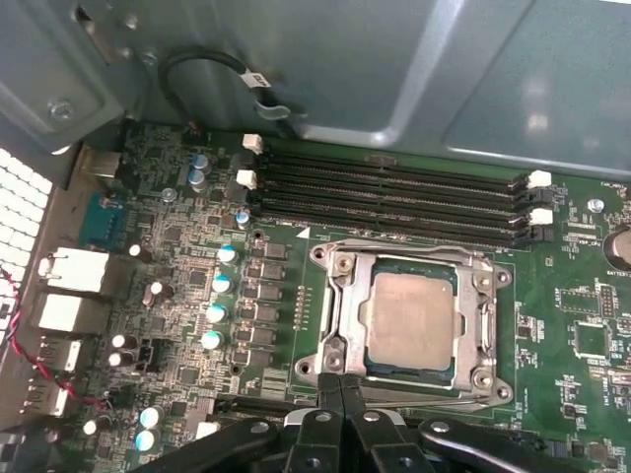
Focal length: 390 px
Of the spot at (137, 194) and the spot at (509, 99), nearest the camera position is the spot at (509, 99).
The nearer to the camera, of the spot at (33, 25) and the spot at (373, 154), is the spot at (33, 25).
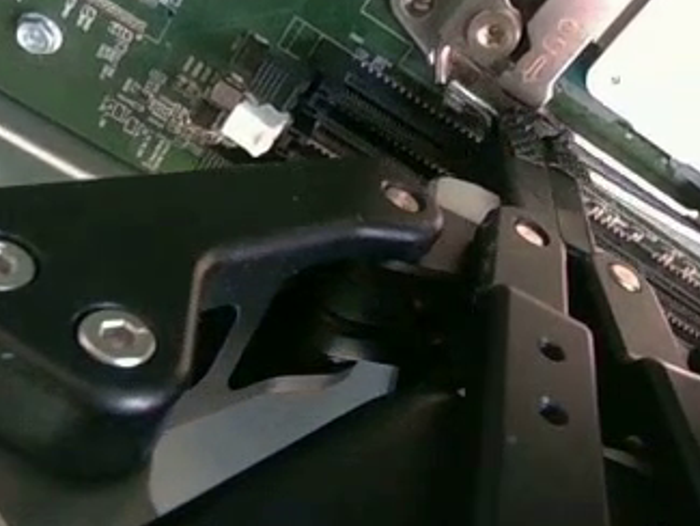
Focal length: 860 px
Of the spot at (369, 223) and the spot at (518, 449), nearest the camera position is the spot at (518, 449).
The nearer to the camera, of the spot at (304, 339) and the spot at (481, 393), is the spot at (481, 393).
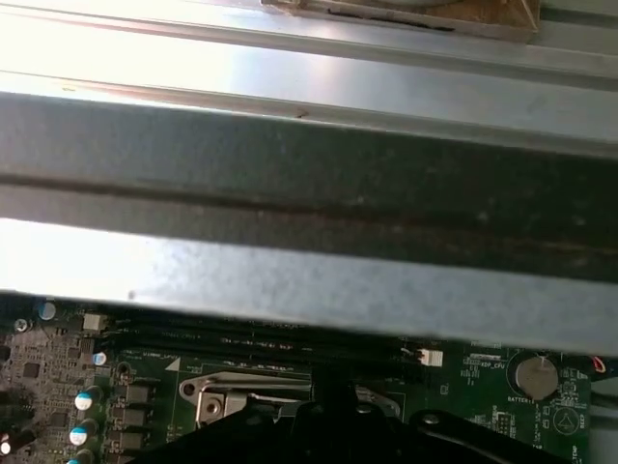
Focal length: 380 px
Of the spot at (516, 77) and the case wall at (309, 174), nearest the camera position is the case wall at (309, 174).
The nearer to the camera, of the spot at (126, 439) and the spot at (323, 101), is the spot at (126, 439).
